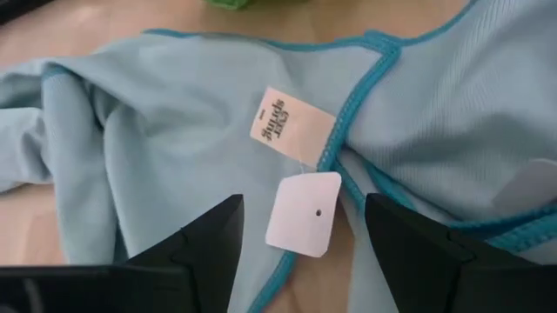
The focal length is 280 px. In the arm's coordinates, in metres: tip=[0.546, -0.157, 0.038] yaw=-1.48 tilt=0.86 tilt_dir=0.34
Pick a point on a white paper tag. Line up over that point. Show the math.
White paper tag: at (302, 214)
Going straight down, the gripper lands at: (312, 215)
Gap right in the image: about -0.005 m
Gap up in the image: about 0.002 m
Image right, in the arm's axes = (cos(yaw), sin(yaw)) = (cos(-1.48), sin(-1.48)) = (0.091, -0.996)
Image up, in the arm's axes = (-sin(yaw), cos(yaw)) = (0.996, 0.091)
Move = gap right * image right + gap up * image up = -0.005 * (0.091, -0.996) + 0.002 * (0.996, 0.091) = (0.002, 0.005) m
Target = tip + move = (0.546, -0.157) + (0.002, 0.005) = (0.548, -0.152) m
Length of the move = sqrt(0.002^2 + 0.005^2) = 0.005 m
Lined up before moving (within 0.02 m)? 0.005 < 0.02, so yes
